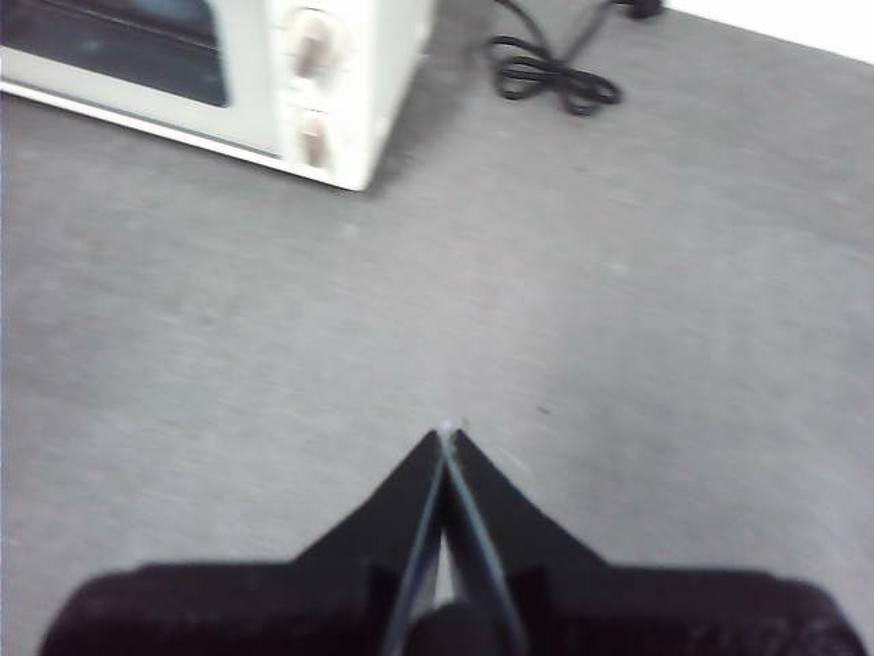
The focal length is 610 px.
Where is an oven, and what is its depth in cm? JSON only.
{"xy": [370, 82], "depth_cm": 39.1}
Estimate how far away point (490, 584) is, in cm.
8.1
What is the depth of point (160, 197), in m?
0.478
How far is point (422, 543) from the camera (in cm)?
9.3
